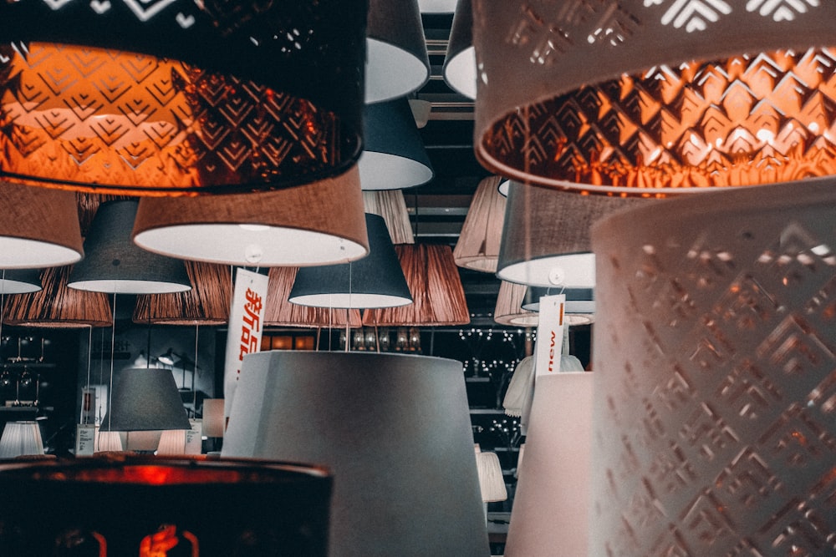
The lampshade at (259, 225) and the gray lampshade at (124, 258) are 5 ft apart.
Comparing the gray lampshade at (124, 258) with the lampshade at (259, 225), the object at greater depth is the gray lampshade.
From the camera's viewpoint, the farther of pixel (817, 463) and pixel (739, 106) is pixel (739, 106).
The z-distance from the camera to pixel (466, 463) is 7 ft.
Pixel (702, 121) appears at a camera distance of 7 ft.
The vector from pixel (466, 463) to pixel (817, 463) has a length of 2 ft.
